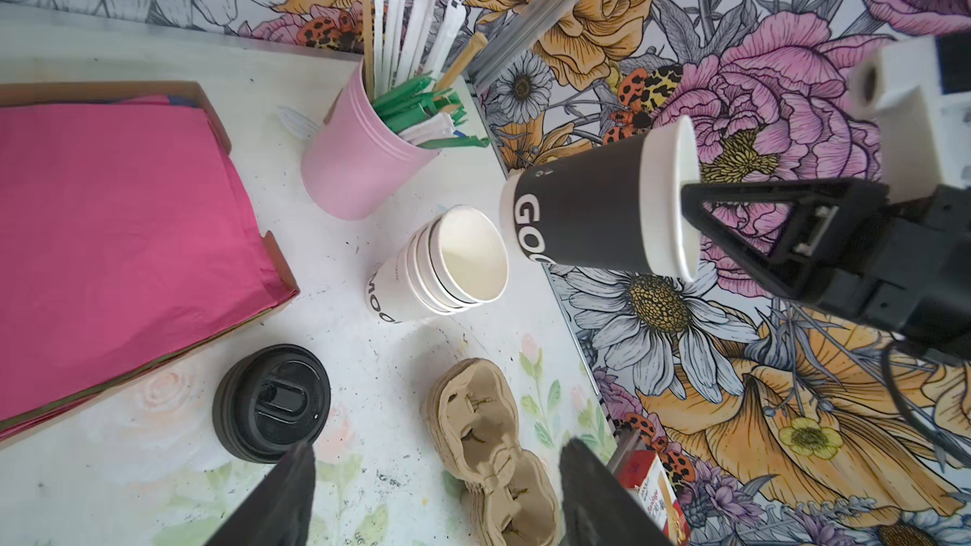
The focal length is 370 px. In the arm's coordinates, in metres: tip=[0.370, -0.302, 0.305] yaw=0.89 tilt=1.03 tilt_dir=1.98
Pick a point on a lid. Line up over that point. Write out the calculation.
Lid: pixel (273, 393)
Spot straight below the gripper: (238, 436)
Gap right in the image ≈ 0.019 m
Gap up in the image ≈ 0.030 m
Image right, in the arm's axes = (cos(yaw), sin(yaw)) = (cos(0.89), sin(0.89)) = (0.629, 0.777)
Image up, in the arm's axes = (-sin(yaw), cos(yaw)) = (-0.777, 0.629)
Move = gap right × image right + gap up × image up = 0.019 × (0.629, 0.777) + 0.030 × (-0.777, 0.629) = (-0.011, 0.034) m
New position = tip + move = (0.370, -0.302) + (-0.011, 0.034) = (0.359, -0.268) m
Distance to move = √((-0.011)² + 0.034²) = 0.036 m
Lined up already (within 0.02 m)? 0.036 ≥ 0.02, so no
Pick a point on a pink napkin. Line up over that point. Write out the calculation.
Pink napkin: pixel (98, 256)
Spot straight below the gripper: (238, 436)
Gap right in the image ≈ -0.114 m
Gap up in the image ≈ 0.114 m
Image right, in the arm's axes = (cos(yaw), sin(yaw)) = (cos(0.89), sin(0.89)) = (0.629, 0.777)
Image up, in the arm's axes = (-sin(yaw), cos(yaw)) = (-0.777, 0.629)
Move = gap right × image right + gap up × image up = -0.114 × (0.629, 0.777) + 0.114 × (-0.777, 0.629) = (-0.160, -0.017) m
New position = tip + move = (0.370, -0.302) + (-0.160, -0.017) = (0.210, -0.319) m
Distance to move = √((-0.160)² + (-0.017)²) = 0.161 m
Lined up already (within 0.02 m)? 0.161 ≥ 0.02, so no
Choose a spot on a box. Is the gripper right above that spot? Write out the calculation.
Box: pixel (109, 93)
Spot straight below the gripper: (238, 436)
Gap right in the image ≈ -0.142 m
Gap up in the image ≈ 0.240 m
Image right, in the arm's axes = (cos(yaw), sin(yaw)) = (cos(0.89), sin(0.89)) = (0.629, 0.777)
Image up, in the arm's axes = (-sin(yaw), cos(yaw)) = (-0.777, 0.629)
Move = gap right × image right + gap up × image up = -0.142 × (0.629, 0.777) + 0.240 × (-0.777, 0.629) = (-0.276, 0.041) m
New position = tip + move = (0.370, -0.302) + (-0.276, 0.041) = (0.094, -0.261) m
Distance to move = √((-0.276)² + 0.041²) = 0.279 m
Lined up (within 0.02 m)? 0.279 ≥ 0.02, so no
